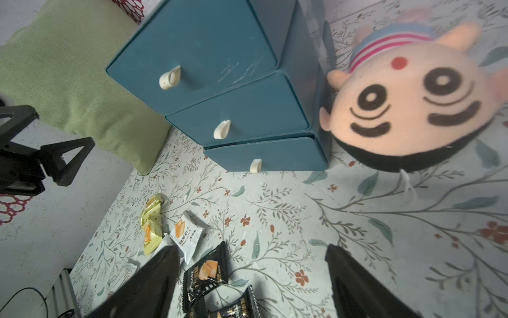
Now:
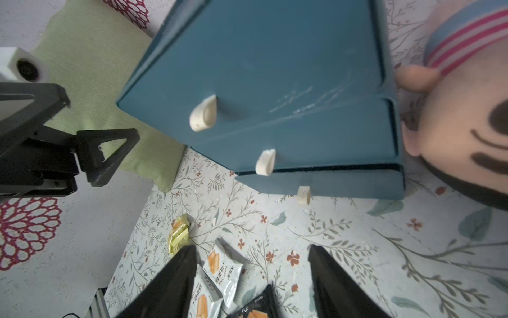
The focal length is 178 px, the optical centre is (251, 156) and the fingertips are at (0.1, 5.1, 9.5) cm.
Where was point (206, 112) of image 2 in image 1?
[171, 75]
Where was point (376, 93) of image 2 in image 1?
[275, 69]
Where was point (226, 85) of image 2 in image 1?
[186, 58]
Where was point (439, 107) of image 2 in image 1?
[339, 95]
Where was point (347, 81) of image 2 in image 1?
[257, 58]
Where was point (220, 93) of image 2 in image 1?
[183, 64]
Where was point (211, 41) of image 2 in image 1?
[173, 25]
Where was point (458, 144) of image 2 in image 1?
[344, 118]
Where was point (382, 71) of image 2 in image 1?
[272, 52]
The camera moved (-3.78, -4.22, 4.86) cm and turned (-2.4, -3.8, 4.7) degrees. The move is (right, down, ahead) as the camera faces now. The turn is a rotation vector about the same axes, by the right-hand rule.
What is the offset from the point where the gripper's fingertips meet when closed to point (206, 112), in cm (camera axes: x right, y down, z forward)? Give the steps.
Match in image 1: (171, 75)
Lens distortion: small, but non-square pixels can throw off triangulation
Depth ≈ 10.8 cm
Right of the camera ≈ -2.7 cm
Down from the camera ≈ -2.5 cm
From the fingertips = (right, down, depth) - fingertips = (-2.7, -2.5, 10.8) - (0.1, 5.1, 9.5) = (-2.8, -7.6, 1.3) cm
Between the fingers? no
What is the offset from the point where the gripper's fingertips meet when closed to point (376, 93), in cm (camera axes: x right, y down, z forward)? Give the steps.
Match in image 1: (275, 69)
Lens distortion: small
Without the rotation = (275, 69) rotated by (2.4, 3.8, -4.7) degrees = (280, 56)
Parallax in x = 280 - 376 = -96 px
Pixels from centre = 280 - 251 = 29 px
Depth = (focal length × move right - pixels from centre × move ahead) / parallax = (178 × (-3.78) - 29 × 4.86) / (-96) = (-672.84 - 140.94) / (-96) = -813.78 / (-96) = 8.5 cm
Right of the camera ≈ 6.0 cm
Down from the camera ≈ -2.8 cm
From the fingertips = (right, down, depth) - fingertips = (6.0, -2.8, 8.5) - (0.1, 5.1, 9.5) = (5.9, -7.9, -1.0) cm
Between the fingers? no
